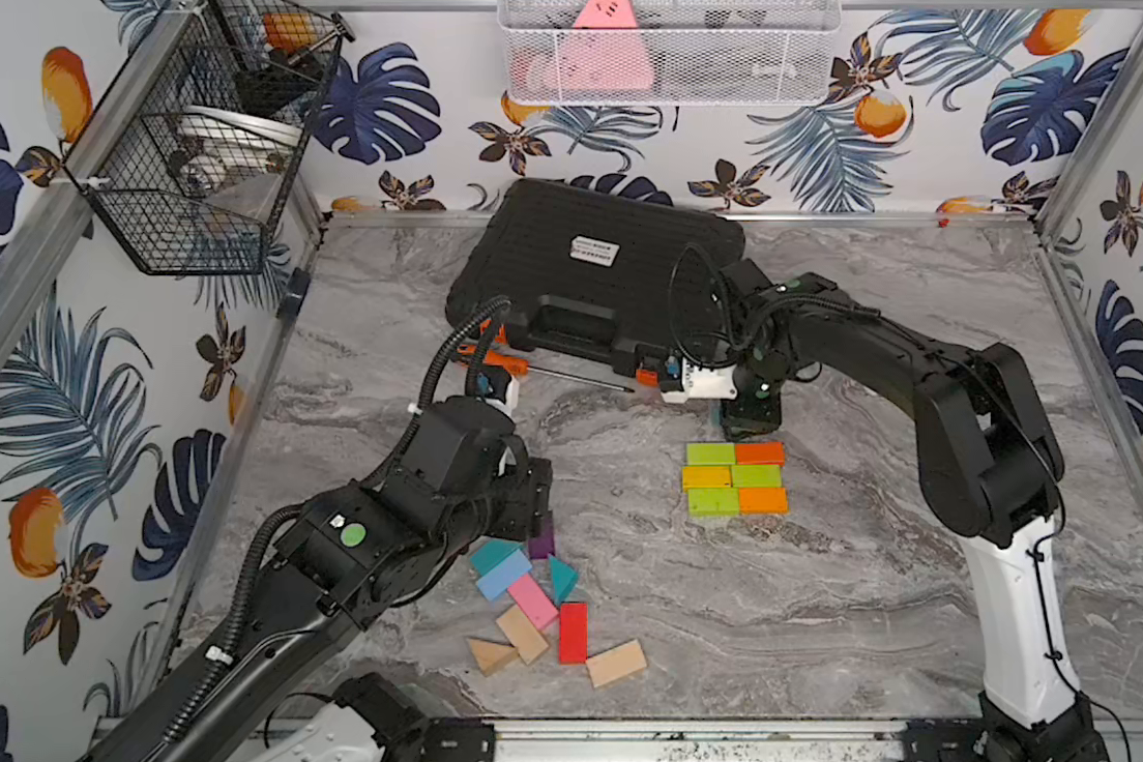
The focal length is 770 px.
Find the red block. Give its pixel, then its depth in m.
(574, 615), 0.845 m
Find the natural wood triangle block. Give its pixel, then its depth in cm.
(489, 654), 81.1 cm
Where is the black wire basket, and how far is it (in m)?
(193, 159), 0.848 m
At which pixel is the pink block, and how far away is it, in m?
(533, 599), 0.857 m
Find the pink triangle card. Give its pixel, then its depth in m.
(605, 38), 0.940 m
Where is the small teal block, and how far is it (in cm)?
(563, 581), 86.1 cm
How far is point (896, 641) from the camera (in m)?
0.84
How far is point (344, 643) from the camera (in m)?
0.49
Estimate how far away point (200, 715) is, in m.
0.43
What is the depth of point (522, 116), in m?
1.14
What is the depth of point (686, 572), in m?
0.89
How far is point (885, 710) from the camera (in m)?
0.80
